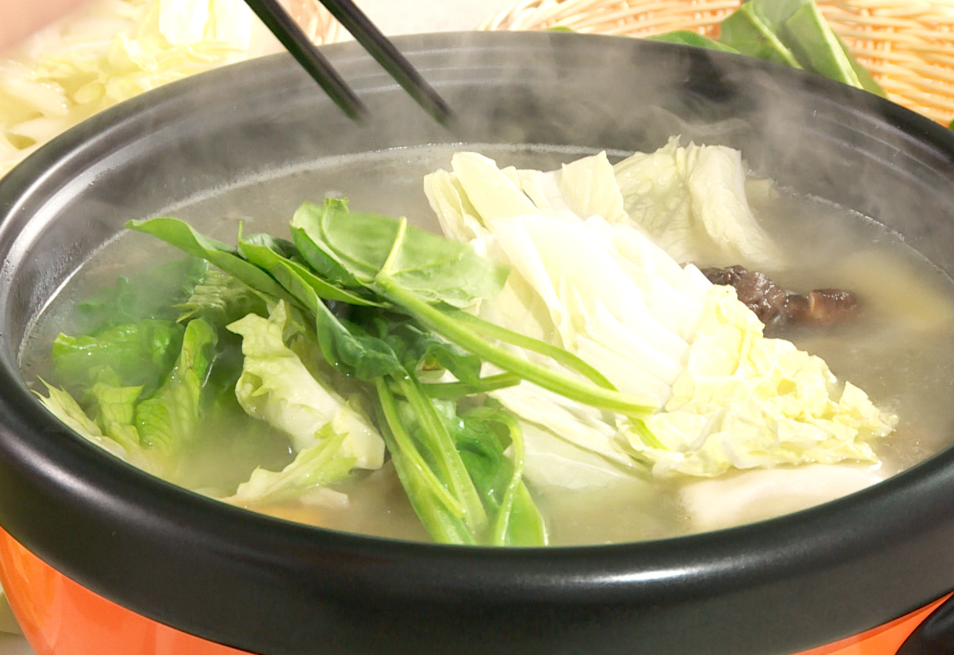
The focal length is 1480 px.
In camera coordinates, the lettuce leaf at (297, 392) has a depth of 35.2 centimeters.
